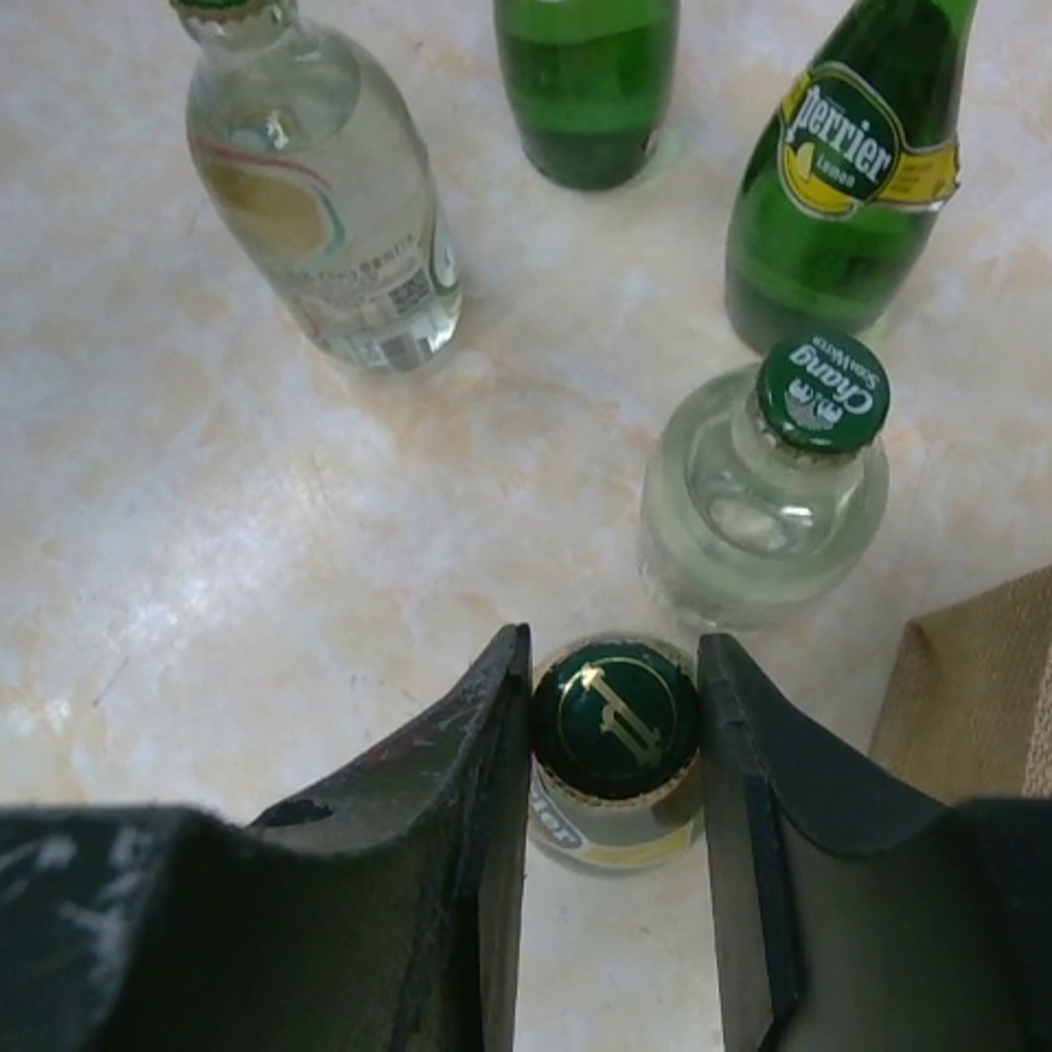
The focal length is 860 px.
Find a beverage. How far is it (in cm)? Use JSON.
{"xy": [310, 154], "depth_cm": 22.6}
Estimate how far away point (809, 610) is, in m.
0.329
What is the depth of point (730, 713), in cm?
10.4
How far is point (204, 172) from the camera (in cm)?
23.4
